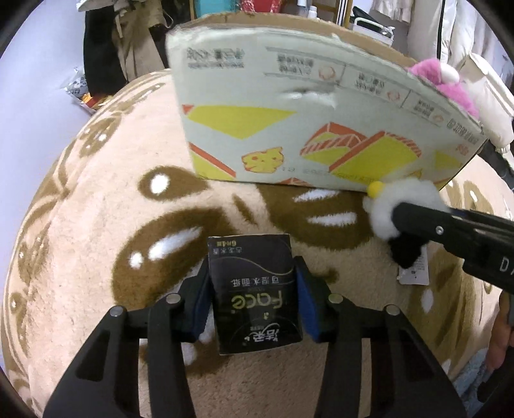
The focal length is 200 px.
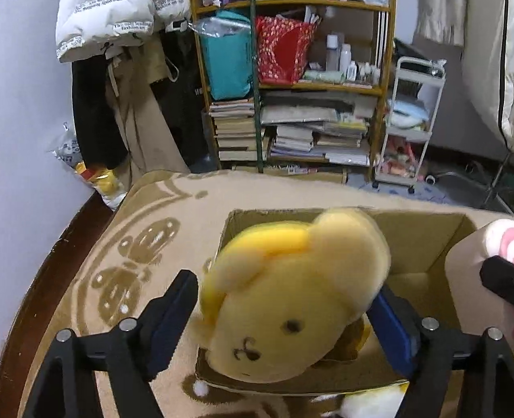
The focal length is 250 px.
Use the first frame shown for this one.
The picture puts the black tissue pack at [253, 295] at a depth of 94 millimetres.
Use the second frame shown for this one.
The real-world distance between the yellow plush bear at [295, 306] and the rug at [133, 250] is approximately 348 millimetres.
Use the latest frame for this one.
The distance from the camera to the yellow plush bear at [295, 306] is 84 millimetres.
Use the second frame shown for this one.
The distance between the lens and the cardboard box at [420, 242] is 228 millimetres.
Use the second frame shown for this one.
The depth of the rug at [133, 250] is 359 millimetres.
